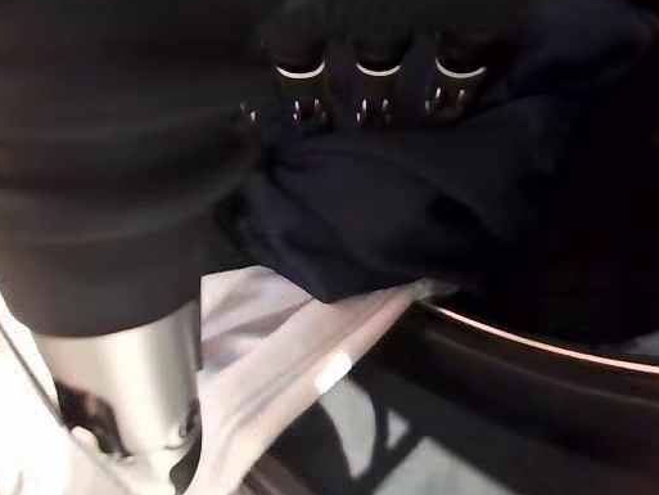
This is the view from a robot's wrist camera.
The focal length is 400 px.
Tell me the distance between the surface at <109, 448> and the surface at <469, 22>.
10.3 cm
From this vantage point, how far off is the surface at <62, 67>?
4.4 cm
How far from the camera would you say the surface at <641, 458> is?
10.5 cm
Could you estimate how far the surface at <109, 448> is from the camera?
7.8 cm
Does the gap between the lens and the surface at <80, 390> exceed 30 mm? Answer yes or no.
yes
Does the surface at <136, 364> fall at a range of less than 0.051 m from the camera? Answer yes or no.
no
